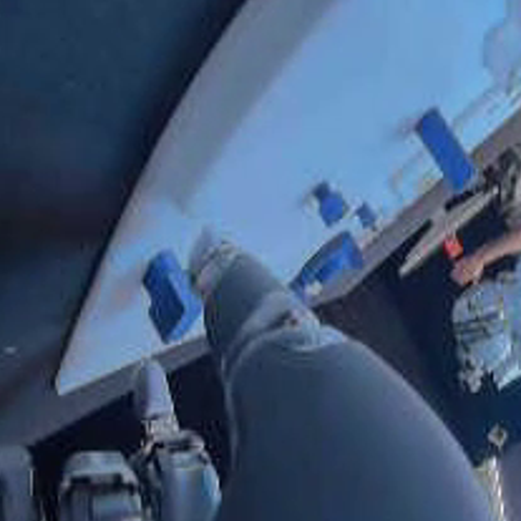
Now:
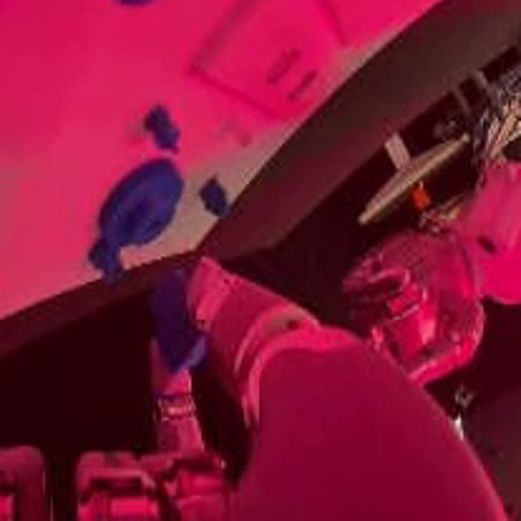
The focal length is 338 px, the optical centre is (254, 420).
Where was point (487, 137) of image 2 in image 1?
[514, 189]
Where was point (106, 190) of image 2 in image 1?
[319, 248]
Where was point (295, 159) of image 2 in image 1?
[391, 230]
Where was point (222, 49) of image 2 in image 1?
[406, 176]
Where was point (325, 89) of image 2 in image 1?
[428, 186]
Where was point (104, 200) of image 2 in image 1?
[314, 254]
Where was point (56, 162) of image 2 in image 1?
[322, 228]
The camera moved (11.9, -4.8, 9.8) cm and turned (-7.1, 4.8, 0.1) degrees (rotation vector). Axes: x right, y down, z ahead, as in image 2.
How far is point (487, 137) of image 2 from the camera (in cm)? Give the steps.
In image 1: (514, 189)
Lens distortion: too large to triangulate
Depth by eye ≈ 95.5 cm
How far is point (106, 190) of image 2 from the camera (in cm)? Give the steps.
In image 1: (319, 248)
Lens distortion: too large to triangulate
Depth by eye ≈ 16.7 cm
